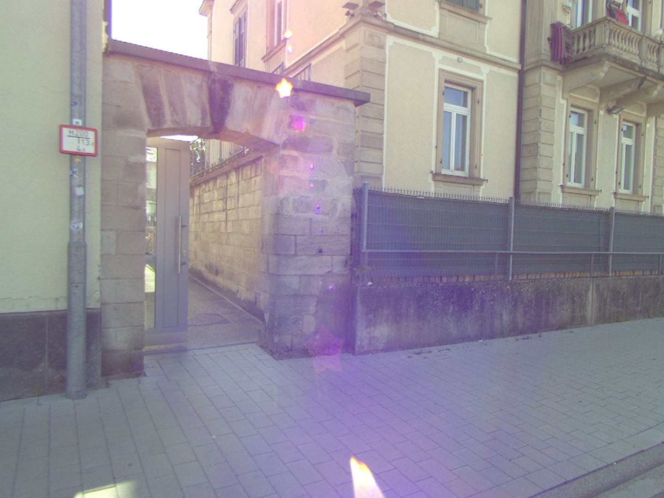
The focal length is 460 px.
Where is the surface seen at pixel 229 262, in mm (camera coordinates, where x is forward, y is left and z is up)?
(7791, 1778, -222)

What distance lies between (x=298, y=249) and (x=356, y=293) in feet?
2.61

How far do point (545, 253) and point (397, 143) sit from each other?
3.86 metres

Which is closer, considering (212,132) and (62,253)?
(62,253)

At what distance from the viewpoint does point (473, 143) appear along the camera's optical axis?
35.2 ft

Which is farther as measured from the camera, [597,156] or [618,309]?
[597,156]

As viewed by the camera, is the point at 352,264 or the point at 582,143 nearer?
the point at 352,264

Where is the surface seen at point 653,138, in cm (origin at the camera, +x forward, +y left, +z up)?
(1387, -967, 321)

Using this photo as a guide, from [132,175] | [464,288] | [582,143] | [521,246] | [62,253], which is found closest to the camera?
[62,253]

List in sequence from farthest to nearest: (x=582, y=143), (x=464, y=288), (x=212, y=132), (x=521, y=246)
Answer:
(x=582, y=143) > (x=521, y=246) > (x=464, y=288) > (x=212, y=132)

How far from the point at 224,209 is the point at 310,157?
357 cm

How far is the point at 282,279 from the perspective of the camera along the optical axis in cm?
479

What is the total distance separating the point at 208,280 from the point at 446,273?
517 centimetres

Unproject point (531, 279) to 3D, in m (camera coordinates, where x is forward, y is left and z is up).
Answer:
(6.59, -2.86, -0.42)

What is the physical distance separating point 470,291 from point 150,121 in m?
4.26

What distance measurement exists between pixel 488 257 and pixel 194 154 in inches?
309

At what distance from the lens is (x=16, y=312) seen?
3.41 meters

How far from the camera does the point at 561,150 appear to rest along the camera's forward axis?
11661 millimetres

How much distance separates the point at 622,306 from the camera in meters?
7.94

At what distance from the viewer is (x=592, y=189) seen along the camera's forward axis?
12.4m

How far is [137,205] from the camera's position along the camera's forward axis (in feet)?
13.2

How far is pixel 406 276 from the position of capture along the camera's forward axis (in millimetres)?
5643

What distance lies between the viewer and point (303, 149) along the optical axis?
15.9ft
